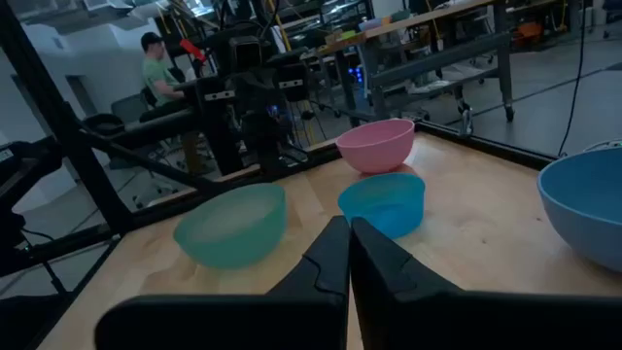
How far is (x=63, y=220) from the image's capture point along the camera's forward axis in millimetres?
3262

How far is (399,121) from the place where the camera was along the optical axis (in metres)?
0.619

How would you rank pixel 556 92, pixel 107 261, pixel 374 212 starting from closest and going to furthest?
pixel 374 212, pixel 107 261, pixel 556 92

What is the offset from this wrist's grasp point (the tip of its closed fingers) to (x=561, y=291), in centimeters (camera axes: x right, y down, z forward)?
(19.6, 7.7, 15.2)

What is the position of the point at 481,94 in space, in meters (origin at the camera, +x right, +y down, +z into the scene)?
(1.790, -0.874, 3.358)

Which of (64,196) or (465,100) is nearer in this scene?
(465,100)

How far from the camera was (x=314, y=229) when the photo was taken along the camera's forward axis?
47.3 cm

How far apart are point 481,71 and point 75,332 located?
9.445 ft

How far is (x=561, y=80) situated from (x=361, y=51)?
2289 mm

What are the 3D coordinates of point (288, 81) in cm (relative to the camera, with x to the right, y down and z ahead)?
(-4.4, -16.7, 55.3)

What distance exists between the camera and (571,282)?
0.873 ft

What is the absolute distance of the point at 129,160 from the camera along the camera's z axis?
0.664 meters

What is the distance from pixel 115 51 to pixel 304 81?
4.826 meters

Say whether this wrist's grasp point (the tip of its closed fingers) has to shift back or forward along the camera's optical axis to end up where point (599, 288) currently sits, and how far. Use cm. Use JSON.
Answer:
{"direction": "forward", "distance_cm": 14.5}

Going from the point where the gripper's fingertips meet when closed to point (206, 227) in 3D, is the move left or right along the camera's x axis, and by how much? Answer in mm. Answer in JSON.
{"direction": "left", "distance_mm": 185}

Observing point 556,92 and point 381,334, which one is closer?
point 381,334

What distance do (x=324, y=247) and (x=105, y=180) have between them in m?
0.727

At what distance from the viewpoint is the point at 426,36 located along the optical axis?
8.533ft

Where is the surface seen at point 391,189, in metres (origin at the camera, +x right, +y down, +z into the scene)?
(0.114, 0.018, 0.468)

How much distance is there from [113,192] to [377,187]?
560 millimetres

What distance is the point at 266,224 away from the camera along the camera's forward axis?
1.353 feet

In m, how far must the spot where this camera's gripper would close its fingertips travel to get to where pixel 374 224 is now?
0.329

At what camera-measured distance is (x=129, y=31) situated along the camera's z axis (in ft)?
13.987

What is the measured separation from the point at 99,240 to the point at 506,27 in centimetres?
286.9

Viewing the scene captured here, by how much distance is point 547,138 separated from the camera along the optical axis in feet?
6.782

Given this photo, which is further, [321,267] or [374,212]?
[374,212]

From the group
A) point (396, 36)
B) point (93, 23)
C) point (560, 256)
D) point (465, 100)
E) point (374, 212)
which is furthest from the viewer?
point (93, 23)
